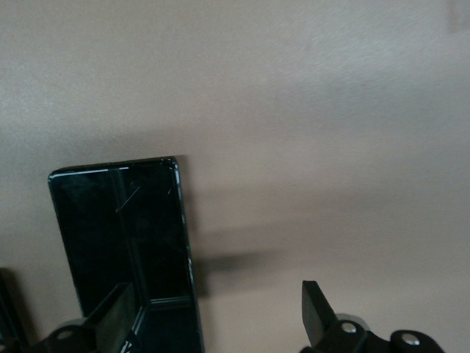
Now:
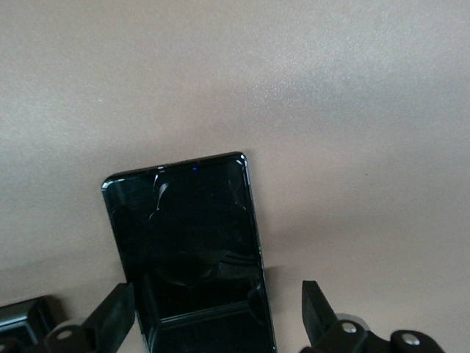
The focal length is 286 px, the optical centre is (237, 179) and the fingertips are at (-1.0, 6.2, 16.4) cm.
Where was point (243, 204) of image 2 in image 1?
[172, 203]
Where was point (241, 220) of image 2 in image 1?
[170, 216]
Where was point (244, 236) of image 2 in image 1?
[172, 231]
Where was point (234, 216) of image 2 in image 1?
[164, 213]
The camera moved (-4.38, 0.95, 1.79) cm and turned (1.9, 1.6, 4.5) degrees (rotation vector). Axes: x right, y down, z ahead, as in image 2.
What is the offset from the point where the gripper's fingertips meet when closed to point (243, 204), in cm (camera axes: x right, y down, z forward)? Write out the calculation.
In image 1: (172, 203)
Lens distortion: small
With the camera's turn undone = (172, 203) rotated by (-1.9, -1.6, -4.5) degrees = (166, 218)
Parallax in x = 166 - 243 = -77 px
Pixels from centre = 166 - 237 = -71 px
Depth = (focal length * move right - pixels from centre * move ahead) / parallax = (286 * (-4.38) - (-71) * 1.79) / (-77) = (-1252.68 - (-127.09)) / (-77) = -1125.59 / (-77) = 14.6 cm
Right of the camera = (x - centre x) * depth / focal length = (243 - 237) * 14.6 / 286 = 0.3 cm
Down from the camera = (y - centre y) * depth / focal length = (204 - 179) * 14.6 / 286 = 1.3 cm
From the fingertips = (right, down, depth) - fingertips = (0.3, 1.3, 14.6) - (-1.0, 6.2, 16.4) = (1.3, -4.9, -1.8) cm
Between the fingers? no
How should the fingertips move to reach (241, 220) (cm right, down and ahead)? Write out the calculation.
In image 1: (170, 216)
Lens distortion: small
With the camera's turn undone = (170, 216) rotated by (-1.9, -1.6, -4.5) degrees = (165, 232)
Parallax in x = 165 - 241 = -76 px
Pixels from centre = 165 - 237 = -72 px
Depth = (focal length * move right - pixels from centre * move ahead) / parallax = (286 * (-4.38) - (-72) * 1.79) / (-76) = (-1252.68 - (-128.88)) / (-76) = -1123.8 / (-76) = 14.8 cm
Right of the camera = (x - centre x) * depth / focal length = (241 - 237) * 14.8 / 286 = 0.2 cm
Down from the camera = (y - centre y) * depth / focal length = (220 - 179) * 14.8 / 286 = 2.1 cm
From the fingertips = (right, down, depth) - fingertips = (0.2, 2.1, 14.8) - (-1.0, 6.2, 16.4) = (1.2, -4.1, -1.6) cm
Between the fingers? no
